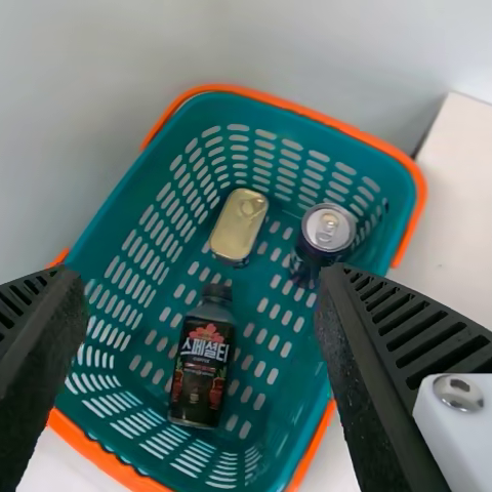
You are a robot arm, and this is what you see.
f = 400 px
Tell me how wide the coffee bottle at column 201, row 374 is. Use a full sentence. To grasp the coffee bottle at column 201, row 374, the gripper must open about 5.8 cm.
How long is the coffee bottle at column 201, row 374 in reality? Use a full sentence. The actual length of the coffee bottle at column 201, row 374 is close to 16.1 cm.
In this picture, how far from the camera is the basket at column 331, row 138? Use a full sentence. The z-distance from the camera to the basket at column 331, row 138 is 43.3 cm.
